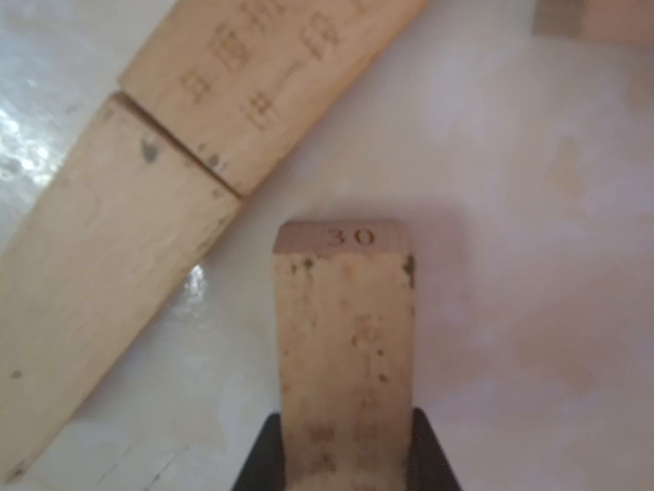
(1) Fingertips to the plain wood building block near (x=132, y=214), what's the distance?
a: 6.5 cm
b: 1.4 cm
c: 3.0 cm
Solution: a: 6.5 cm
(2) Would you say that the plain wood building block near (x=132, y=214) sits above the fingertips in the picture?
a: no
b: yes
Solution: b: yes
